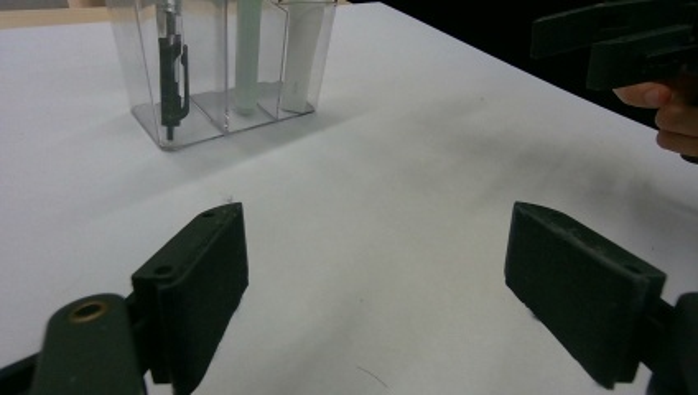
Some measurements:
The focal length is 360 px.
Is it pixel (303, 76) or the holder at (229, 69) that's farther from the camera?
Pixel (303, 76)
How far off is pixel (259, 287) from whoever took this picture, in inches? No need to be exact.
7 in
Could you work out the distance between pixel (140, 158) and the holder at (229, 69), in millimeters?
76 mm
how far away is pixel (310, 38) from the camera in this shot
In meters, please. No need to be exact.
0.24 m
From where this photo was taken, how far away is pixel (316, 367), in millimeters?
147 mm
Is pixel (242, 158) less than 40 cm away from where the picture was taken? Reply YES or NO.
YES
